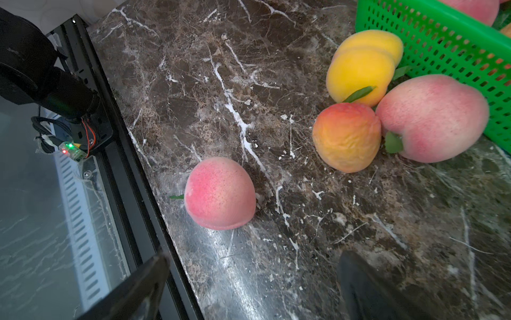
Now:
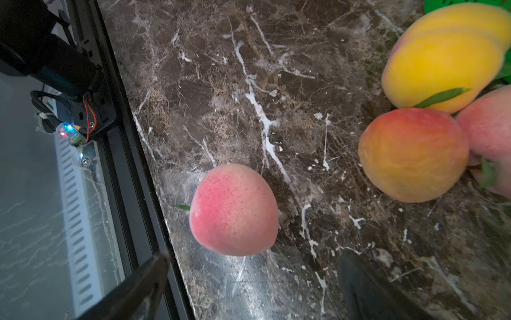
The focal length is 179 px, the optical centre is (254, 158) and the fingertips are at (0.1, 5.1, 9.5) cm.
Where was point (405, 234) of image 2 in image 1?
[354, 199]
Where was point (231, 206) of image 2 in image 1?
[216, 184]
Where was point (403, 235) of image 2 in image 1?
[352, 200]
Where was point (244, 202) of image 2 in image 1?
[226, 180]
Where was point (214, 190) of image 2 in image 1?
[202, 174]
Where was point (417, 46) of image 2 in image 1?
[342, 59]
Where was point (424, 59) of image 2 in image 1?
[347, 68]
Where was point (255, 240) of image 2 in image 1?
[236, 210]
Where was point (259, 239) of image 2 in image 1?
[240, 210]
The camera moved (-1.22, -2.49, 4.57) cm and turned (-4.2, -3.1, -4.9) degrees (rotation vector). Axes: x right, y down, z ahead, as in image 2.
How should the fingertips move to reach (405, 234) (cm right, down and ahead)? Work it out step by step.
Same point in image 1: (354, 199)
Lens distortion: small
Corrected for the turn = (354, 199) rotated by (4.2, 3.1, 4.9) degrees = (362, 195)
Disparity in x = 362 - 405 = -43 px
Pixels from centre = 362 - 254 = 108 px
Depth = (focal length · move right - pixels from centre · move ahead) / disparity = (179 · (-1.22) - 108 · 4.57) / (-43) = (-218.38 - 493.56) / (-43) = -711.94 / (-43) = 16.6 cm
Right of the camera ≈ 14.0 cm
Down from the camera ≈ 6.6 cm
Offset = (right, down, depth) - fingertips = (14.0, 6.6, 16.6) - (0.1, 5.1, 9.5) = (13.9, 1.5, 7.1) cm
Between the fingers? no
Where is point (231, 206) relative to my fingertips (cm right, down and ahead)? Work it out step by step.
Same point in image 1: (216, 184)
Lens distortion: small
Corrected for the turn = (216, 184) rotated by (4.2, 3.1, 4.9) degrees = (225, 168)
Disparity in y = 168 - 206 = -38 px
Pixels from centre = 168 - 158 = 10 px
Depth = (focal length · move down - pixels from centre · move ahead) / disparity = (179 · (-2.49) - 10 · 4.57) / (-38) = (-445.71 - 45.7) / (-38) = -491.41 / (-38) = 12.9 cm
Right of the camera ≈ -1.6 cm
Down from the camera ≈ 3.2 cm
Offset = (right, down, depth) - fingertips = (-1.6, 3.2, 12.9) - (0.1, 5.1, 9.5) = (-1.7, -1.9, 3.4) cm
Between the fingers? no
